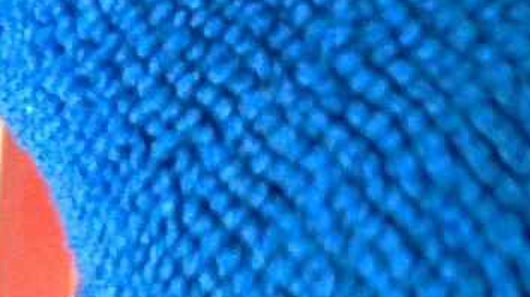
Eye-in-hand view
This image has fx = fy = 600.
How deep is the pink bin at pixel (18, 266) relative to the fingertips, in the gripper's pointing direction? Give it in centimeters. Roughly 8.9 cm ahead of the tips.
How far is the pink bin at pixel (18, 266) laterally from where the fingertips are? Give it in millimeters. 123 mm to the left, approximately.
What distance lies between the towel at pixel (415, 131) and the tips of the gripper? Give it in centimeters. Around 4.4 cm to the towel at pixel (415, 131).
